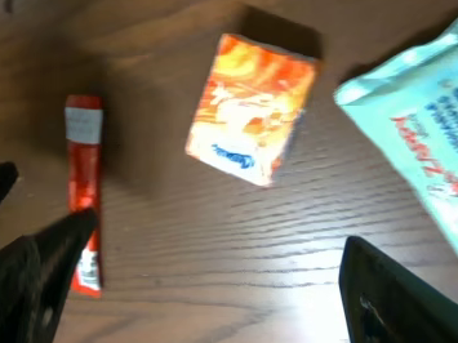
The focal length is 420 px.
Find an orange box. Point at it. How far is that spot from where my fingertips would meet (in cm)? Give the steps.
Where the fingertips would meet: at (184, 274), depth: about 9.5 cm
Orange box: at (250, 106), depth: about 22.3 cm
Ahead = object depth - fingertip depth = 22.3 - 9.5 = 12.8 cm
Right of the fingertips: about 3.5 cm
Down from the fingertips: about -4.3 cm
Total distance = sqrt(ahead^2 + right^2 + down^2) = sqrt(12.8^2 + 3.5^2 + (-4.3)^2) = 13.9 cm
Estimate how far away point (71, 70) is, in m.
0.31
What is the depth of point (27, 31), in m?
0.33
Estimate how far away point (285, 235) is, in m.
0.26
